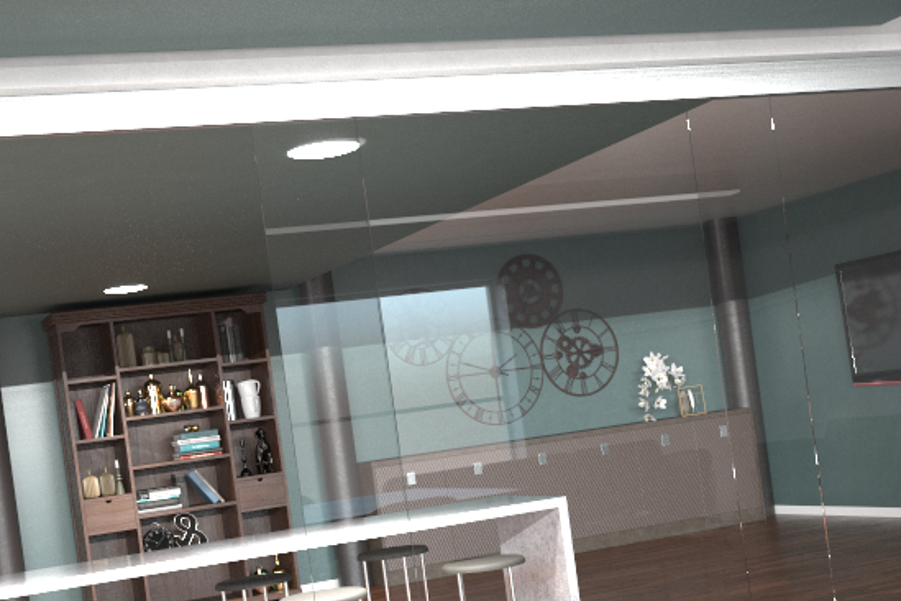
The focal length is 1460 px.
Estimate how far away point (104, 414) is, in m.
8.939
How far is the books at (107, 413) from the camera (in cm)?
899.1
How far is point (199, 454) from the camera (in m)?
9.181
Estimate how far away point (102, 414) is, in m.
8.923
